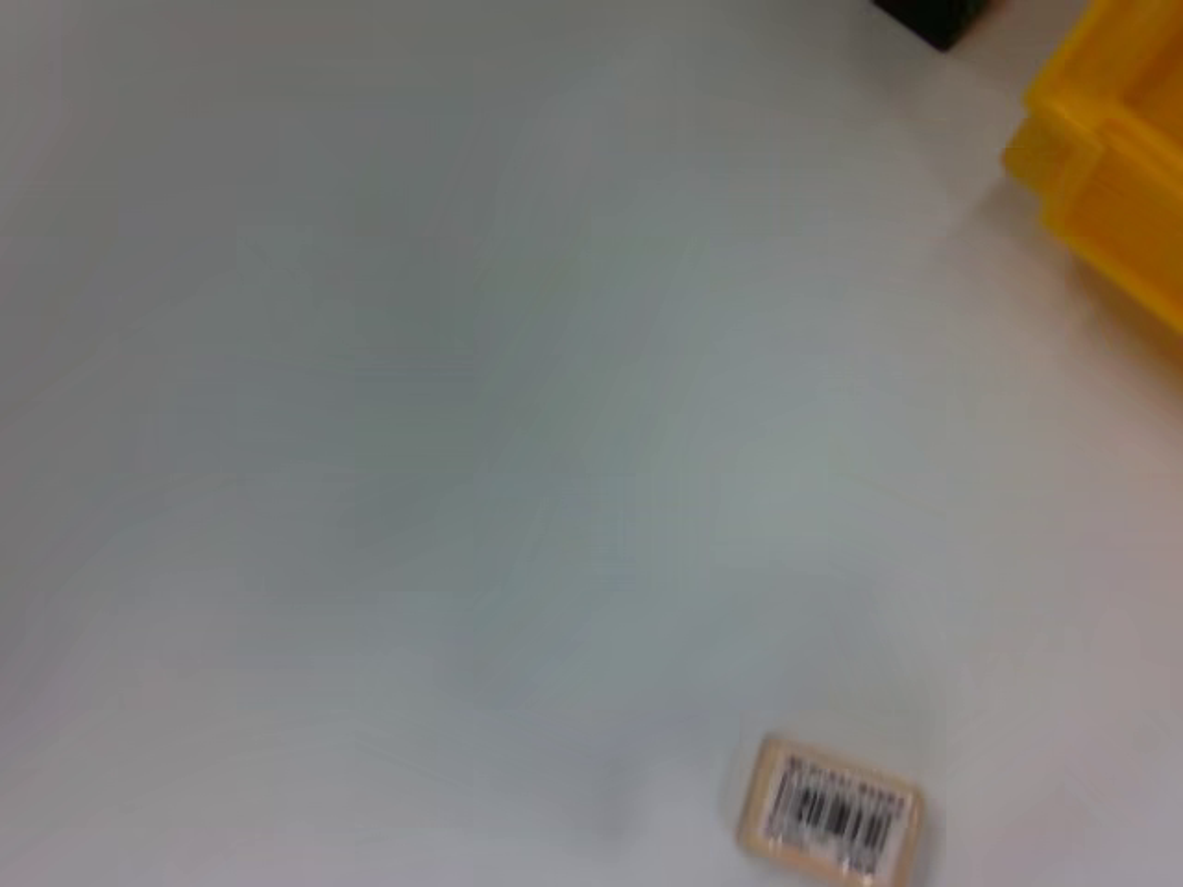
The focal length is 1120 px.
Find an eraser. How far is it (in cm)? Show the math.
Position in the image: (827, 806)
Opposite edges: (748, 790), (916, 846)
Apparent size = sqrt((916 - 748)^2 + (846 - 790)^2) = 177 px
Physical size: about 3.4 cm
Distance from the camera = focal length * physical size / apparent size = 1120 * 3.4 / 177 = 21.5 cm
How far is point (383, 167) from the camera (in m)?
0.269
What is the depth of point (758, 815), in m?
0.226
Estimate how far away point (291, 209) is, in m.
0.267
